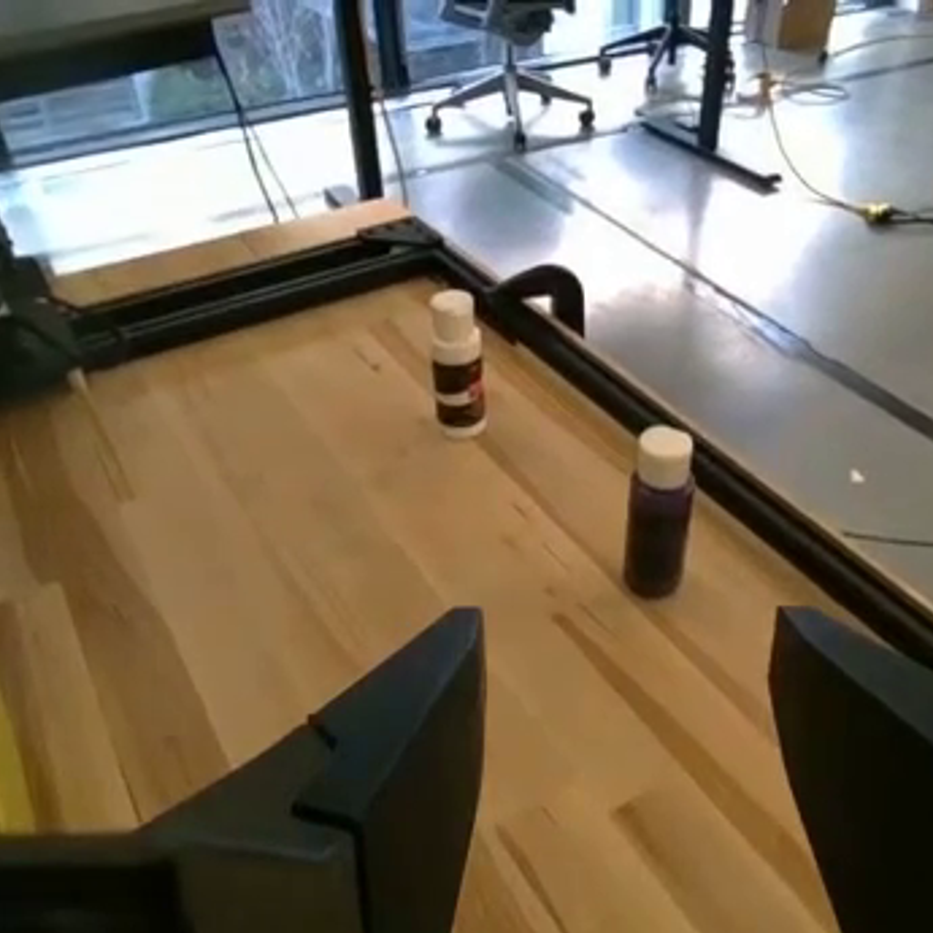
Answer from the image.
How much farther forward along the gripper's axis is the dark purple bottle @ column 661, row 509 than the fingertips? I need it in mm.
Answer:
326 mm
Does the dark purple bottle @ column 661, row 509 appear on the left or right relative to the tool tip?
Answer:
right
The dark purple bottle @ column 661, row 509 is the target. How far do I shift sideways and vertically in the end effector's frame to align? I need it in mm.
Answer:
42 mm right / 116 mm down
